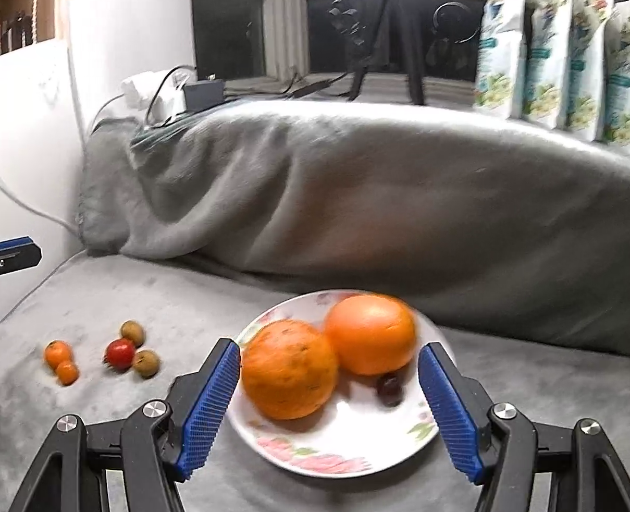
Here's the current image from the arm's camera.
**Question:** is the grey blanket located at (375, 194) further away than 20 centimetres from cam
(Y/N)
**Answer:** Y

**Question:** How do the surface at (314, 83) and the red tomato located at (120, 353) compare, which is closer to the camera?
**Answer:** The red tomato located at (120, 353)

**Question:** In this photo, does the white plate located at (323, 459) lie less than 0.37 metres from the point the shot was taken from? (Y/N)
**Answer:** Y

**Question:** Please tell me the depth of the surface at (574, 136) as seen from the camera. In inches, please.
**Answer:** 11.4 inches

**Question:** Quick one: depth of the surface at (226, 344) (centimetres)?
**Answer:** 11.0 centimetres

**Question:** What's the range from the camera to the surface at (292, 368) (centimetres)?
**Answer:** 19.6 centimetres

